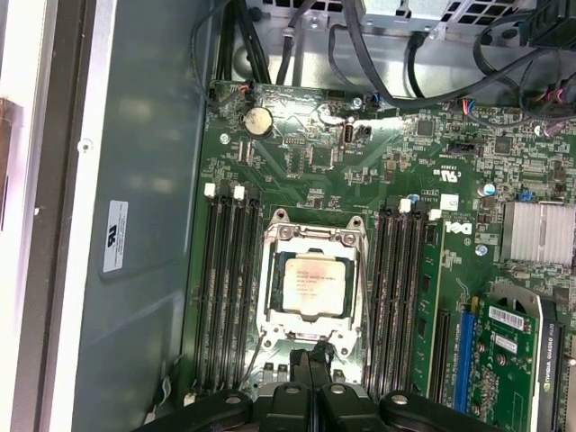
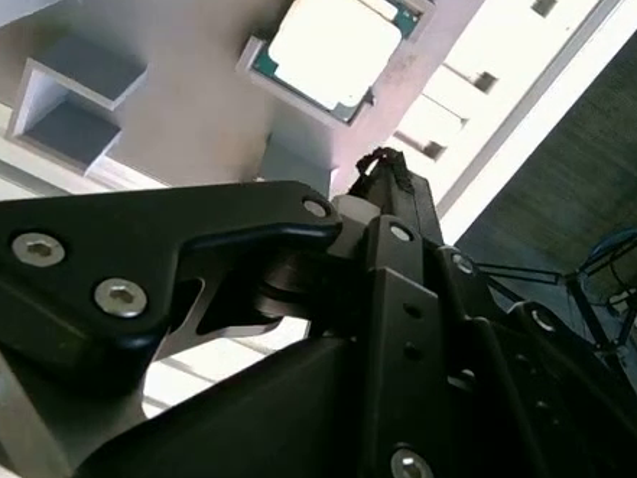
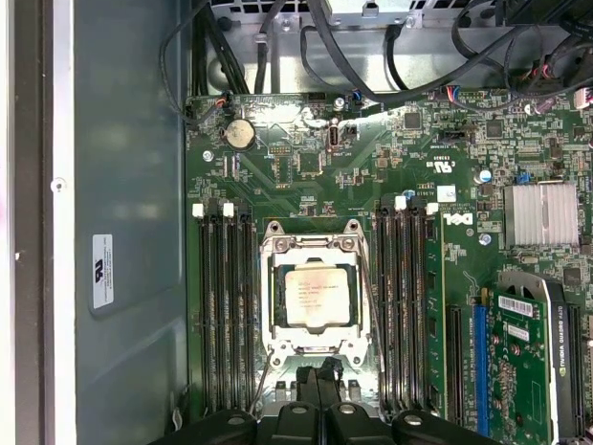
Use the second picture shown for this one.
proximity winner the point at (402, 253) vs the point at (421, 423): The point at (421, 423).
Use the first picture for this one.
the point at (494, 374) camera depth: 21.9 cm.
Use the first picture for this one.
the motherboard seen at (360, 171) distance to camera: 26.3 cm.
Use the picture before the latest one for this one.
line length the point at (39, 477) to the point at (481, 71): 23.5 cm.
